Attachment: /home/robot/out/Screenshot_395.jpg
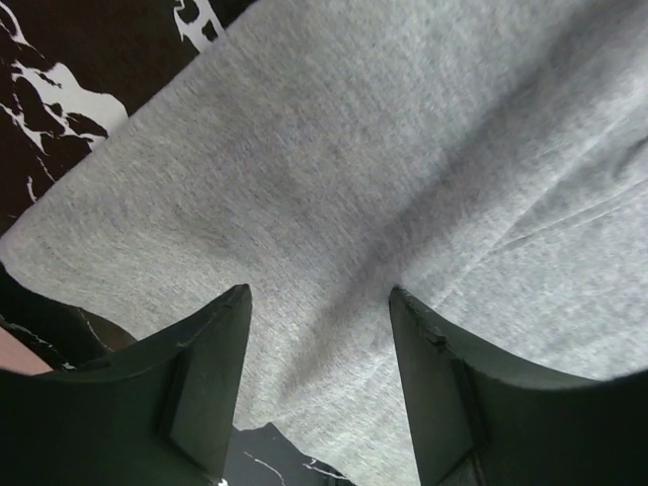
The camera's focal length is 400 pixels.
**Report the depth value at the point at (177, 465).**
7.8 centimeters

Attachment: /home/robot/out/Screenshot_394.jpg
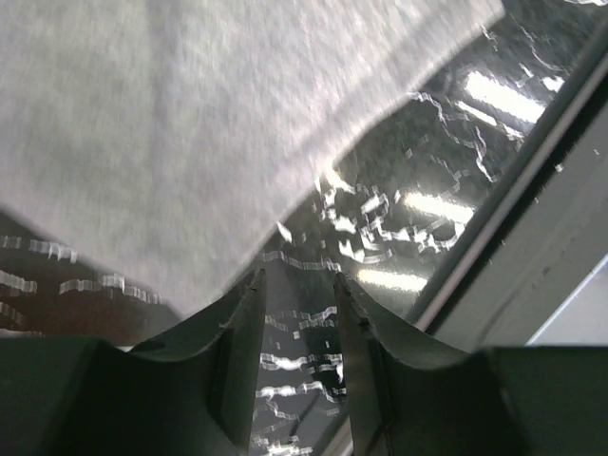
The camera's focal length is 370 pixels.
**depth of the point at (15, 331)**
20.0 centimeters

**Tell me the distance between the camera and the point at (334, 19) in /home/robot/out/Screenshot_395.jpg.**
11.4 centimeters

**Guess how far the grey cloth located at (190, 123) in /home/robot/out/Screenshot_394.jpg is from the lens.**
14.7 centimeters

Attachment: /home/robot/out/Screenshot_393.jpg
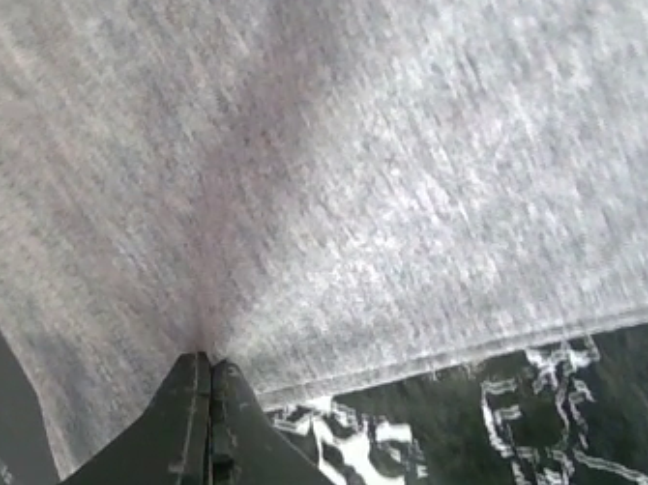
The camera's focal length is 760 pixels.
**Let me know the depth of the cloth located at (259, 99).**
12.6 centimeters

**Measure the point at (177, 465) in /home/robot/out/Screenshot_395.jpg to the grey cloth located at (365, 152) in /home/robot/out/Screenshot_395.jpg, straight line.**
10.4 centimeters

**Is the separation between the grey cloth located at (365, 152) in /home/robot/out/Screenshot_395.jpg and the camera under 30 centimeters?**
Yes

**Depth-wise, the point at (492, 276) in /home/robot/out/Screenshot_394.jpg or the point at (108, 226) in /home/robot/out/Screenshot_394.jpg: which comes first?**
The point at (108, 226) in /home/robot/out/Screenshot_394.jpg

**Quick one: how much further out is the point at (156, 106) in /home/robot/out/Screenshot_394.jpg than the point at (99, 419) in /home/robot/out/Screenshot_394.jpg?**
10.6 centimeters

